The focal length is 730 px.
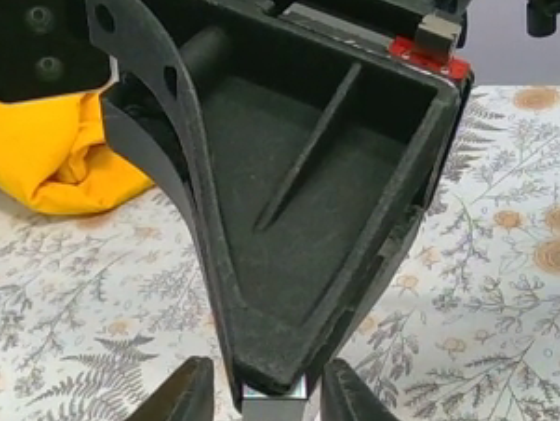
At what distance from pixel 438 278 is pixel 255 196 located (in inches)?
14.08

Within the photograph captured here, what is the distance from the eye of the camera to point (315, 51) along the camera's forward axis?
0.176 meters

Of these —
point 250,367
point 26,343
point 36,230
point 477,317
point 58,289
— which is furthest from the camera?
point 36,230

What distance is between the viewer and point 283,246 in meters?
0.153

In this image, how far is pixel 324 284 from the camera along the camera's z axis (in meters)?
0.147

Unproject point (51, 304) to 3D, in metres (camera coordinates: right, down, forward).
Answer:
(-0.184, 0.076, 0.576)

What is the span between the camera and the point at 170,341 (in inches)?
20.01

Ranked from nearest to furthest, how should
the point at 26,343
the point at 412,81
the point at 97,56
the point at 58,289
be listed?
the point at 412,81
the point at 97,56
the point at 26,343
the point at 58,289

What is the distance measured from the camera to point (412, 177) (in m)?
0.160

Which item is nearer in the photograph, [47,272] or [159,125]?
[159,125]

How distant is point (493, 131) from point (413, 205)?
46.8 cm

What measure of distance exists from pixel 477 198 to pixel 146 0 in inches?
16.35

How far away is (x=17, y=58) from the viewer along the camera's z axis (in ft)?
0.773

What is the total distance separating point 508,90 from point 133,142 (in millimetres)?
535

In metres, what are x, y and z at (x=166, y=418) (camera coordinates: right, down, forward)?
(-0.017, 0.031, 0.104)

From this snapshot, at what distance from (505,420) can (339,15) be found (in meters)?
0.286

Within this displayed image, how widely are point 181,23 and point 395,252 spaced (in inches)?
3.15

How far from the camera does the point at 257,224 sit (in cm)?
15.6

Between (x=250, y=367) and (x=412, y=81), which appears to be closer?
(x=250, y=367)

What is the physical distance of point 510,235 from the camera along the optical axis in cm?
51.6

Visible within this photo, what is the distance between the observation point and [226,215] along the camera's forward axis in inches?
6.22

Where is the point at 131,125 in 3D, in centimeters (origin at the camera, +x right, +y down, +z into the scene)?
(-4.3, -2.4, 21.5)

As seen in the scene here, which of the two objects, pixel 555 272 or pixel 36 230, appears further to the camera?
pixel 36 230
